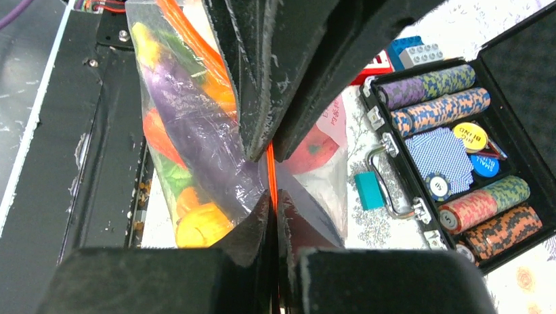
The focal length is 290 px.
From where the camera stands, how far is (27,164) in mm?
323

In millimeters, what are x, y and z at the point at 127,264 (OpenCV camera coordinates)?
(-17, 12, 33)

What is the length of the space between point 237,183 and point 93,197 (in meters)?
0.259

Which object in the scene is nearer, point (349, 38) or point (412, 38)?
point (349, 38)

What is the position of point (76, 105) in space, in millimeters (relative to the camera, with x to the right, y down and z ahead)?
(-247, -63, 355)

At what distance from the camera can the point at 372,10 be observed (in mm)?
80

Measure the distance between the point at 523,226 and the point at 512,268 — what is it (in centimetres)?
7.2

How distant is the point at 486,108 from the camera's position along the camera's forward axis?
0.459m

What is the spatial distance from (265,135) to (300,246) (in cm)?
5.5

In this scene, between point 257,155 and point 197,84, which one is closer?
point 257,155

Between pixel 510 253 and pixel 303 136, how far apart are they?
1.362 ft

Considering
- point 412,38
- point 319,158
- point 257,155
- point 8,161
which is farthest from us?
point 412,38

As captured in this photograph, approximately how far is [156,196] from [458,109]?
436mm

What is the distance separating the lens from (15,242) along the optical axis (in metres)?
0.298

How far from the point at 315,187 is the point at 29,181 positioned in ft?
1.090

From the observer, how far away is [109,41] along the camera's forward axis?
388mm

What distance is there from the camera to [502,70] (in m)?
0.466

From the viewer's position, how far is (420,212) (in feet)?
1.234

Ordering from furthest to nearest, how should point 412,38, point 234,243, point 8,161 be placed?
point 412,38
point 8,161
point 234,243

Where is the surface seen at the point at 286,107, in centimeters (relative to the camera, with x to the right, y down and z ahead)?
(0.3, -1.8, 10.9)

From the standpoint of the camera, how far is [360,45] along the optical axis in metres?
0.090

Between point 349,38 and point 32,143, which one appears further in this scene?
point 32,143

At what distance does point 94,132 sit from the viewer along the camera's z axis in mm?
352
